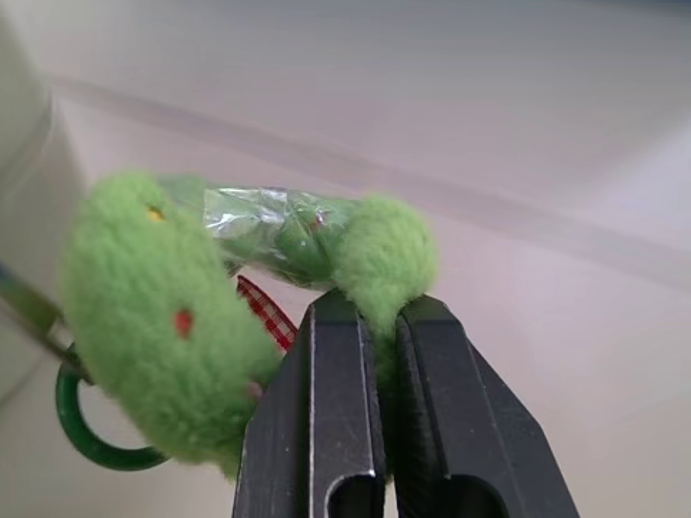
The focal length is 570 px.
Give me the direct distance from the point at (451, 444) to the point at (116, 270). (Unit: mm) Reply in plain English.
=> My estimate is 50 mm.
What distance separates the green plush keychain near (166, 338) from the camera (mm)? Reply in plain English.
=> It's 78 mm away.
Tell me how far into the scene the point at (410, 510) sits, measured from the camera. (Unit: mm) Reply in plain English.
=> The depth is 68 mm.
